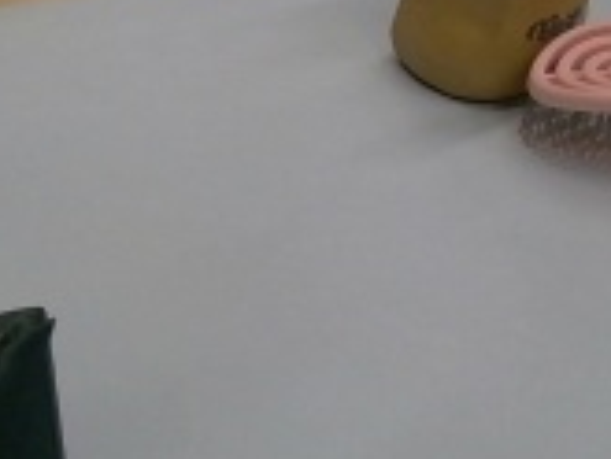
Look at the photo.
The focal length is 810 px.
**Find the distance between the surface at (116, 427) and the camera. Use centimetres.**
About 19.5 cm.

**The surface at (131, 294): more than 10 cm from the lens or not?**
Yep

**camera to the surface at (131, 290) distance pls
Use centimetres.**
It's roughly 23.6 cm from the lens.

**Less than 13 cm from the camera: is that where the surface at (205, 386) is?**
Nope

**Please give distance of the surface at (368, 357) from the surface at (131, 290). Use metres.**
It comes to 0.072 m.

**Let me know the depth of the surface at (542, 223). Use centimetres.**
The depth is 27.9 cm.

